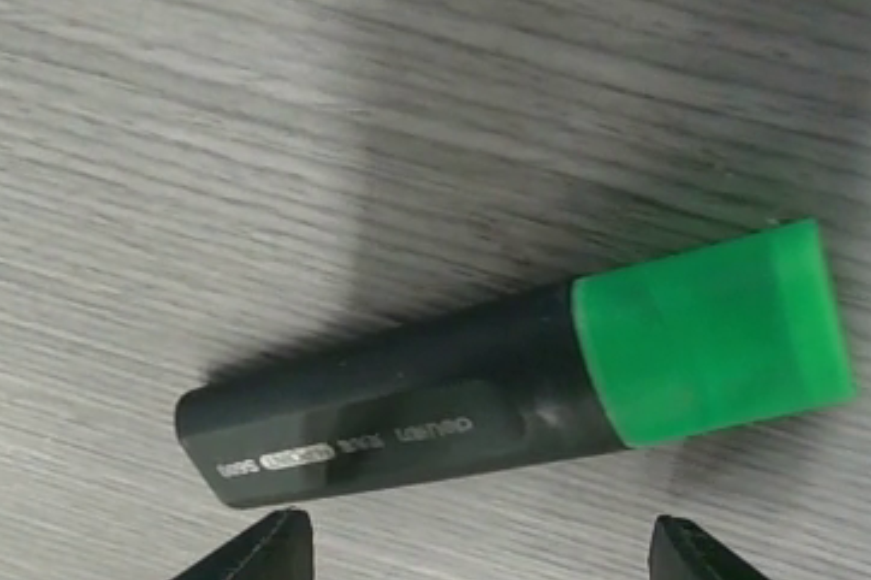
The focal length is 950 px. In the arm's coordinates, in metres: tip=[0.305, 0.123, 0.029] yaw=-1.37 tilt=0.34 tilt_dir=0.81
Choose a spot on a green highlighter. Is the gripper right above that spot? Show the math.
Green highlighter: at (713, 338)
Where the gripper would land: (497, 468)
Offset right in the picture: about 0.032 m
Offset up in the picture: about 0.040 m
Picture right, in the arm's axes = (cos(yaw), sin(yaw)) = (cos(-1.37), sin(-1.37)) = (0.199, -0.980)
Picture up, in the arm's axes = (-sin(yaw), cos(yaw)) = (0.980, 0.199)
Move = offset right * picture right + offset up * picture up = 0.032 * (0.199, -0.980) + 0.040 * (0.980, 0.199) = (0.046, -0.023) m
Goal = tip + move = (0.305, 0.123) + (0.046, -0.023) = (0.351, 0.100) m
Length of the move = sqrt(0.046^2 + (-0.023)^2) = 0.051 m
Lined up (within 0.02 m)? 0.051 >= 0.02, so no
